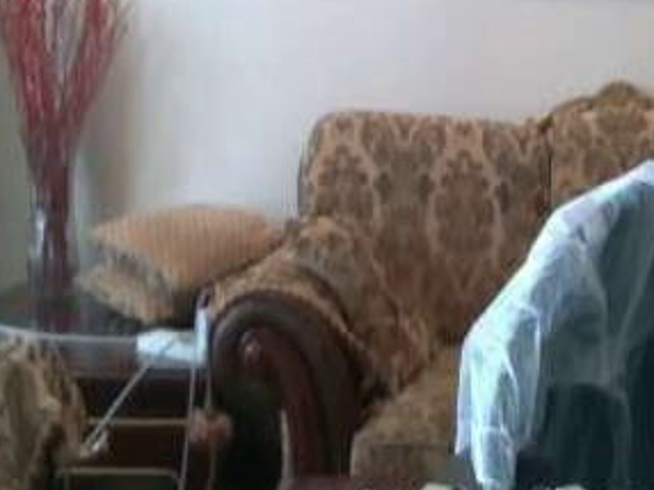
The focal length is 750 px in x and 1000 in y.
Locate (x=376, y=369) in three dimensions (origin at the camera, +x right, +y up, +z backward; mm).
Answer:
(128, -225, -1830)

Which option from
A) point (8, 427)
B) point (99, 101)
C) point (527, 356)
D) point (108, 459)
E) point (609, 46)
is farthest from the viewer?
point (99, 101)

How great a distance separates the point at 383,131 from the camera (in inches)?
91.81

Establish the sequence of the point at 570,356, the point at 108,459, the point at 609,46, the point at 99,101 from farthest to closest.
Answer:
the point at 99,101 > the point at 609,46 > the point at 108,459 > the point at 570,356

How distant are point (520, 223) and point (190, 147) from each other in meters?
1.17

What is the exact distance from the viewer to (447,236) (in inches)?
89.47

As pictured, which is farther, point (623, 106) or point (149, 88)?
point (149, 88)

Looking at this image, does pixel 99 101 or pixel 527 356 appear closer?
pixel 527 356

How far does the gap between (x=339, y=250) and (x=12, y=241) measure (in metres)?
1.43

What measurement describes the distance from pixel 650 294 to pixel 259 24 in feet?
8.20

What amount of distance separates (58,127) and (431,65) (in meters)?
1.23

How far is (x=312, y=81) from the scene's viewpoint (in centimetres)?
263.5

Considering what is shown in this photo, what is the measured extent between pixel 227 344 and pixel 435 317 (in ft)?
2.42

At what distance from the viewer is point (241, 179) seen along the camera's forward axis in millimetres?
2691

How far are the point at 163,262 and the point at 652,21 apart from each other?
173.7 centimetres

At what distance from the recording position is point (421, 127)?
2330mm

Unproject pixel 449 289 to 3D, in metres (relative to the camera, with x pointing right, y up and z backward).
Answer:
(0.382, -0.098, -2.258)

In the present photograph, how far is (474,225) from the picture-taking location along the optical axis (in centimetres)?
226.9

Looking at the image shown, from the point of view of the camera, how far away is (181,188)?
2714 mm

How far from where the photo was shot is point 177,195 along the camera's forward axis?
271.7 centimetres

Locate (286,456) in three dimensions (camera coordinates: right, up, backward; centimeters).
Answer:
(-8.3, -36.6, -178.2)

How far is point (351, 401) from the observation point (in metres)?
1.78
